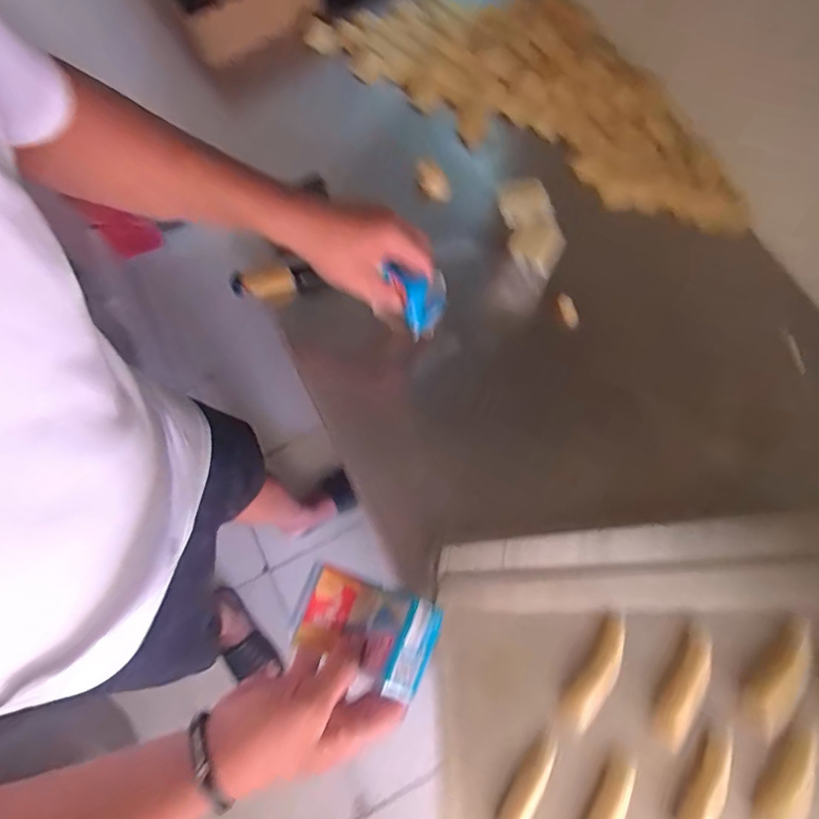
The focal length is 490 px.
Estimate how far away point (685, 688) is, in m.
0.44
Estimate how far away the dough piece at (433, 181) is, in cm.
66.3
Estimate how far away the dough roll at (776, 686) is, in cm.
44.0
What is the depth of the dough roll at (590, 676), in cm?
45.0
